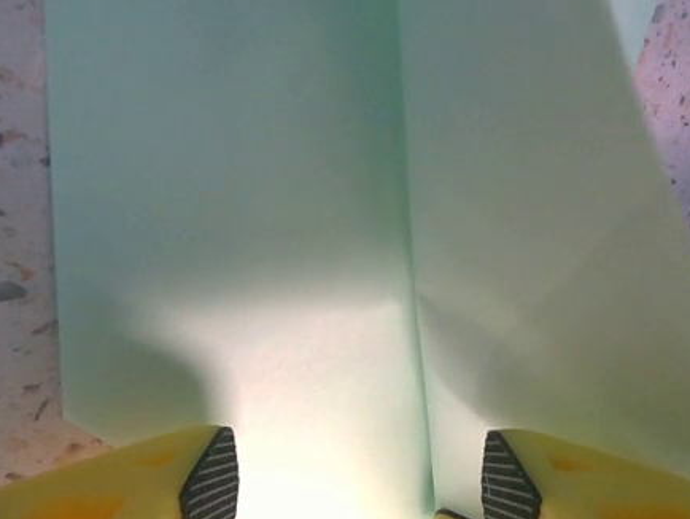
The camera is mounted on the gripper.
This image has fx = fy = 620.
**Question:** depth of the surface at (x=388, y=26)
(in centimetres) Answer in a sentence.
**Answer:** Relative to the camera, the surface at (x=388, y=26) sits at a depth of 8.4 centimetres.

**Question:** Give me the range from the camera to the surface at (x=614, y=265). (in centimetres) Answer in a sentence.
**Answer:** The camera is separated from the surface at (x=614, y=265) by 10.8 centimetres.

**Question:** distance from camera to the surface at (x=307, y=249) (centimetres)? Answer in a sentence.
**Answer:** From the lens, the surface at (x=307, y=249) is about 9.5 centimetres away.

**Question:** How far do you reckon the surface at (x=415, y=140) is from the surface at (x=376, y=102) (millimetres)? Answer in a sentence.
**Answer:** Measured in 3D, the distance from the surface at (x=415, y=140) to the surface at (x=376, y=102) is 9 millimetres.

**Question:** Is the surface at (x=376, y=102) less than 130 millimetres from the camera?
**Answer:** yep

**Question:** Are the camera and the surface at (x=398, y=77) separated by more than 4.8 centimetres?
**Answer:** yep

